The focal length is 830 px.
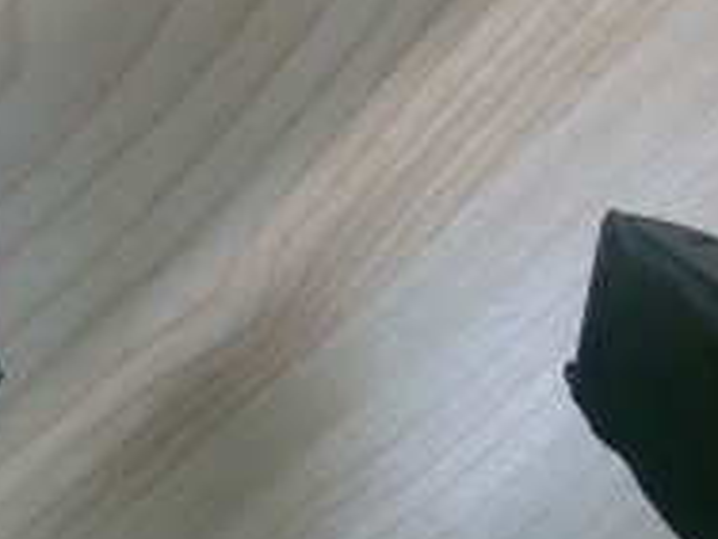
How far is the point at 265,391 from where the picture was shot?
0.145 m

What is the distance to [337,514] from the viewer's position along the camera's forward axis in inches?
5.70

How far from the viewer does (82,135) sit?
0.145 m

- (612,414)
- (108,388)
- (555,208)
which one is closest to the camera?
(612,414)

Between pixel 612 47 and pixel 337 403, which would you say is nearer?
pixel 337 403

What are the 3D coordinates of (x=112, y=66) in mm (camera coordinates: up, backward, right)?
(37, -148, -45)

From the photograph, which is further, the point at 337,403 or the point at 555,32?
the point at 555,32

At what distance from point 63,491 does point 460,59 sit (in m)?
0.108

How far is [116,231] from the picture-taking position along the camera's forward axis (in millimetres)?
144

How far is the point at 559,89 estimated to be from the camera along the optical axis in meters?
0.167

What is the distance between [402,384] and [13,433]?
6.9cm

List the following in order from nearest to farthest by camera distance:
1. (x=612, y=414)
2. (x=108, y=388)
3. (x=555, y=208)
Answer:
(x=612, y=414)
(x=108, y=388)
(x=555, y=208)

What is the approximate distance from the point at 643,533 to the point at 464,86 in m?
0.088

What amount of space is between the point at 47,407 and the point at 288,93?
0.072m

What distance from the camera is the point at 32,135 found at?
0.143 metres

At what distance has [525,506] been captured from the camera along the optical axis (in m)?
0.153

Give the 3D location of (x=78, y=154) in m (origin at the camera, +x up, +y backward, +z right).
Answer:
(0.021, -0.144, -0.051)

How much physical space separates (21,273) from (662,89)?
0.127m

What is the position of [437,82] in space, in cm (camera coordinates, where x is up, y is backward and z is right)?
(3.5, -16.2, 1.4)

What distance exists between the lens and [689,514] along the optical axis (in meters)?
0.090

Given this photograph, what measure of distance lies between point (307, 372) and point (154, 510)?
1.40 inches

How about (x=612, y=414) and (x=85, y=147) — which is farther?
(x=85, y=147)

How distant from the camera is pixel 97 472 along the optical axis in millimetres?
137
